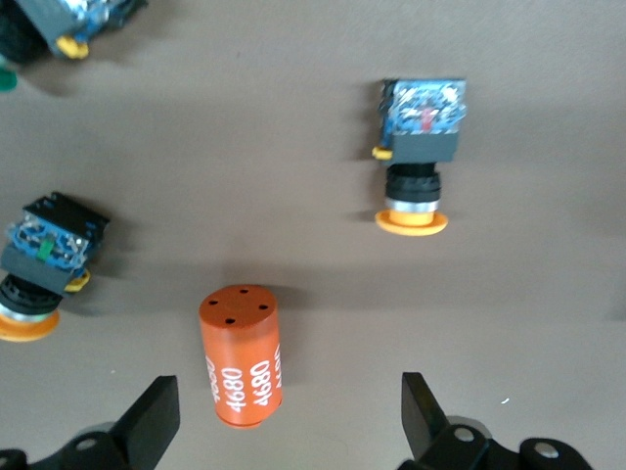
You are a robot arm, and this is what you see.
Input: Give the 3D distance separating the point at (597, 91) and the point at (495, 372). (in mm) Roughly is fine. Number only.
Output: 206
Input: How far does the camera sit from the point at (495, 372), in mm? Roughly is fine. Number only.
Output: 295
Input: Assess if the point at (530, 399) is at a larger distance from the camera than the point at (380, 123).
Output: yes
